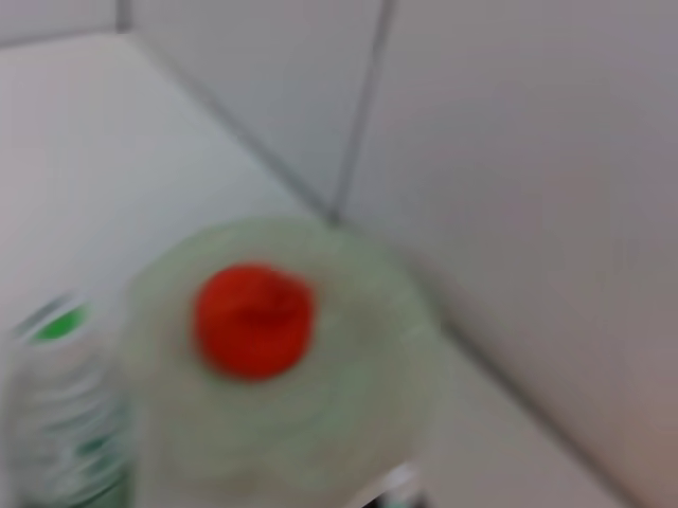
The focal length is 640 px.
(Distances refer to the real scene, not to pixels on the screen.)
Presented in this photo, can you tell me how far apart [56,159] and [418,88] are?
0.345 meters

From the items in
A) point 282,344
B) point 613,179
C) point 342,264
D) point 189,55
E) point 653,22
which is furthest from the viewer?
point 189,55

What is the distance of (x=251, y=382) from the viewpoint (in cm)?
45.3

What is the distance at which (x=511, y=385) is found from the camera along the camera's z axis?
0.509 metres

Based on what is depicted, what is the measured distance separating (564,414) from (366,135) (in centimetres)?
26.9

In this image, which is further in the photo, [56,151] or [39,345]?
[56,151]

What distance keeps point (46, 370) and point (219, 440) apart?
18.8cm

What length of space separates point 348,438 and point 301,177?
0.279 m

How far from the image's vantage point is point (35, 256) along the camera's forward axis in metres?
0.512

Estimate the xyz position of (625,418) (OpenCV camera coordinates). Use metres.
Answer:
(0.192, 0.112, 0.446)

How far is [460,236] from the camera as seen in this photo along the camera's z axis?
1.635 feet

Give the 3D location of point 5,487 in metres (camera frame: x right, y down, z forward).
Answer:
(-0.200, 0.137, 0.380)

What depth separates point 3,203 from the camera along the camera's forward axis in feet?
1.791

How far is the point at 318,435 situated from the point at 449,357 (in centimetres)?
13.3

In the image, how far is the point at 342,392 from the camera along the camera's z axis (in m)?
0.467

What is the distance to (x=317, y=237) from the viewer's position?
50.7cm

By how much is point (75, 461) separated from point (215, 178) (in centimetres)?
37.5

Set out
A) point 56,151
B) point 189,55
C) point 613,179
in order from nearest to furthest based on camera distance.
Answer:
point 613,179 → point 56,151 → point 189,55

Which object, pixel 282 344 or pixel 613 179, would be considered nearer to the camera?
pixel 613 179

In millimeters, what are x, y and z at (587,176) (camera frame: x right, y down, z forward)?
(150, -49, 401)

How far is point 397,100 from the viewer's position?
0.496 m

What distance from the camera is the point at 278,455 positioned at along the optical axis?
16.70 inches

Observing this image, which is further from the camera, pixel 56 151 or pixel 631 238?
pixel 56 151
